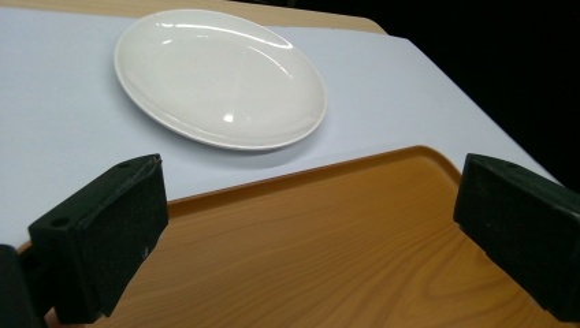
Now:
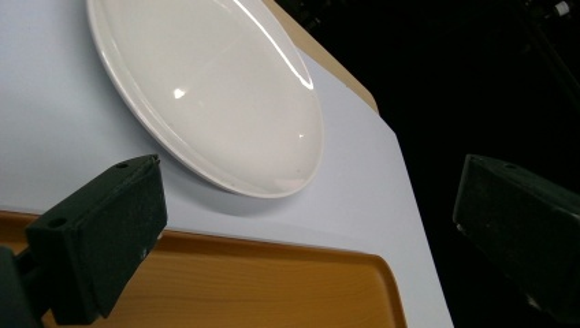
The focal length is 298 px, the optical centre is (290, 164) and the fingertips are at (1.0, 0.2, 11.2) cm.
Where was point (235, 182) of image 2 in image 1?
[264, 142]
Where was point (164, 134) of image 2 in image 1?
[199, 134]
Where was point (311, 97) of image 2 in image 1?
[295, 55]
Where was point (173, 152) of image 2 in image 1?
[208, 142]
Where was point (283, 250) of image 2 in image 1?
[323, 171]
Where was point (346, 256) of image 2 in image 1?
[384, 155]
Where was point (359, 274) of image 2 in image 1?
[407, 166]
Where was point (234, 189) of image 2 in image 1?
[264, 147]
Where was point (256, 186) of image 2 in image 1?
[281, 138]
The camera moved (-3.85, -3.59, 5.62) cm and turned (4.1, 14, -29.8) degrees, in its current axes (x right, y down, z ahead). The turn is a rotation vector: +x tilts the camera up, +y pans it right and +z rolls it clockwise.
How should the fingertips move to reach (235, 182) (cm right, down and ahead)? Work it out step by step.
Same point in image 1: (264, 142)
Lens distortion: small
Without the rotation = (264, 142) rotated by (-4.1, -14, 29.8) degrees = (201, 132)
Shift in y = 132 − 182 = -50 px
Pixels from centre = 132 − 164 = -32 px
Depth = (focal length × move down − pixels from centre × move ahead) ÷ shift = (298 × (-3.59) − (-32) × 5.62) ÷ (-50) = (-1069.82 − (-179.84)) ÷ (-50) = -889.98 ÷ (-50) = 17.8 cm
Right of the camera = (x − centre x) × depth ÷ focal length = (235 − 290) × 17.8 ÷ 298 = -3.3 cm
Down from the camera = (y − centre y) × depth ÷ focal length = (182 − 164) × 17.8 ÷ 298 = 1.1 cm
Offset = (right, down, depth) − fingertips = (-3.3, 1.1, 17.8) − (1.0, 0.2, 11.2) = (-4.3, 0.9, 6.6) cm
If I closed now, would that point be between the fingertips? no
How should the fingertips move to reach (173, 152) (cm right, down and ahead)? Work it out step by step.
Same point in image 1: (208, 142)
Lens distortion: small
Without the rotation = (208, 142) rotated by (-4.1, -14, 29.8) degrees = (146, 101)
Shift in y = 101 − 152 = -51 px
Pixels from centre = 101 − 164 = -63 px
Depth = (focal length × move down − pixels from centre × move ahead) ÷ shift = (298 × (-3.59) − (-63) × 5.62) ÷ (-51) = (-1069.82 − (-354.06)) ÷ (-51) = -715.76 ÷ (-51) = 14.0 cm
Right of the camera = (x − centre x) × depth ÷ focal length = (173 − 290) × 14.0 ÷ 298 = -5.5 cm
Down from the camera = (y − centre y) × depth ÷ focal length = (152 − 164) × 14.0 ÷ 298 = -0.6 cm
Offset = (right, down, depth) − fingertips = (-5.5, -0.6, 14.0) − (1.0, 0.2, 11.2) = (-6.5, -0.8, 2.8) cm
If I closed now, would that point be between the fingertips? no
